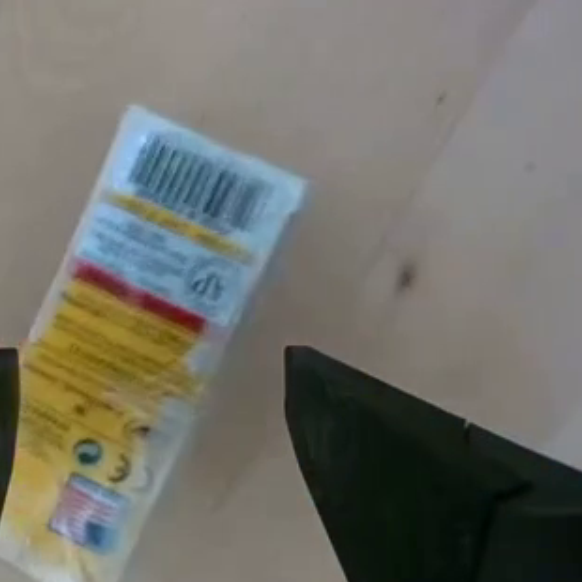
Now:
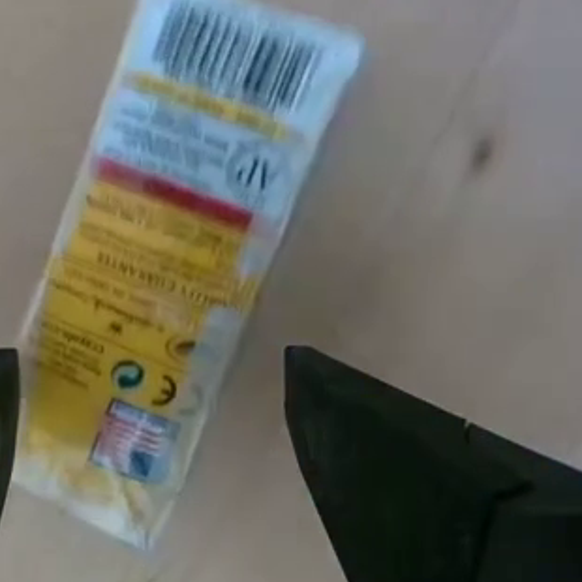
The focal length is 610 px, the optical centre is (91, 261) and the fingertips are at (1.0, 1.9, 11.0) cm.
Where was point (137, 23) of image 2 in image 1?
[116, 150]
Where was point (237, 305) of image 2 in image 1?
[188, 397]
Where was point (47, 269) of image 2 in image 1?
[24, 354]
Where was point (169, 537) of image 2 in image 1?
out of view
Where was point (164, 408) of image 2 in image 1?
[118, 484]
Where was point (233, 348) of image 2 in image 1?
[184, 435]
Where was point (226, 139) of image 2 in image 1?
[186, 254]
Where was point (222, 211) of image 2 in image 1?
[179, 315]
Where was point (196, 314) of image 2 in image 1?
[151, 403]
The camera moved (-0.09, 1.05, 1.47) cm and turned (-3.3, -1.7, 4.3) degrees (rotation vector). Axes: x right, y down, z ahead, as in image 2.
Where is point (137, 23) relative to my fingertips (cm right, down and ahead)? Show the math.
Match in image 1: (116, 150)
Lens distortion: small
Corrected for the turn = (116, 150) rotated by (3.3, 1.7, -4.3) degrees = (125, 111)
Disparity in y = 111 − 23 = 88 px
Pixels from centre = 111 − 261 = -150 px
Depth = (focal length × move down − pixels from centre × move ahead) ÷ disparity = (610 × 1.05 − (-150) × 1.47) ÷ 88 = (640.5 − (-220.5)) ÷ 88 = 861 ÷ 88 = 9.8 cm
Right of the camera = (x − centre x) × depth ÷ focal length = (137 − 91) × 9.8 ÷ 610 = 0.7 cm
Down from the camera = (y − centre y) × depth ÷ focal length = (23 − 261) × 9.8 ÷ 610 = -3.8 cm
From the fingertips = (right, down, depth) − fingertips = (0.7, -3.8, 9.8) − (1.0, 1.9, 11.0) = (-0.3, -5.7, -1.2) cm
Would the fingertips close on that exact spot? no
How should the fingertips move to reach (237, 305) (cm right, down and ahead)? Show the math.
Match in image 1: (188, 397)
Lens distortion: small
Corrected for the turn = (188, 397) rotated by (3.3, 1.7, -4.3) degrees = (214, 353)
Disparity in y = 353 − 305 = 48 px
Pixels from centre = 353 − 261 = 92 px
Depth = (focal length × move down − pixels from centre × move ahead) ÷ disparity = (610 × 1.05 − 92 × 1.47) ÷ 48 = (640.5 − 135.24) ÷ 48 = 505.26 ÷ 48 = 10.5 cm
Right of the camera = (x − centre x) × depth ÷ focal length = (237 − 91) × 10.5 ÷ 610 = 2.5 cm
Down from the camera = (y − centre y) × depth ÷ focal length = (305 − 261) × 10.5 ÷ 610 = 0.8 cm
From the fingertips = (right, down, depth) − fingertips = (2.5, 0.8, 10.5) − (1.0, 1.9, 11.0) = (1.5, -1.1, -0.5) cm
Would the fingertips close on that exact spot? maybe
